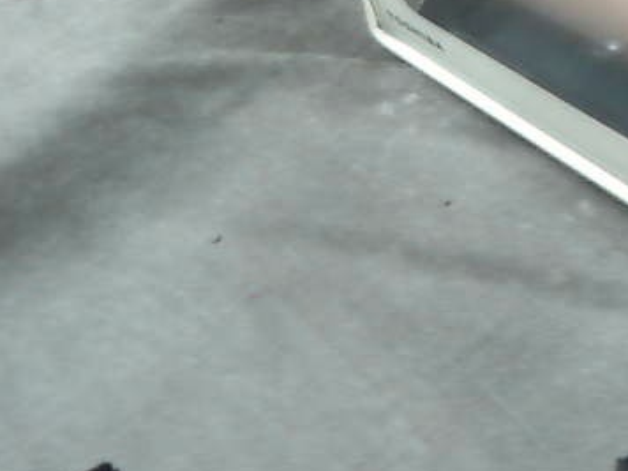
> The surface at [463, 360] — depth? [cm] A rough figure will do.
Somewhere near 35 cm.
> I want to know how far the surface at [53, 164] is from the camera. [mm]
481 mm.
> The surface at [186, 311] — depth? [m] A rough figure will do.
The camera is 0.40 m from the surface at [186, 311].
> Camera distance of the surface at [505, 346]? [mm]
349 mm or so.
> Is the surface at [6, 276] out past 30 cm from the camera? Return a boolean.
True
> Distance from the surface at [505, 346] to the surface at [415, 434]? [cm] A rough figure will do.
6 cm
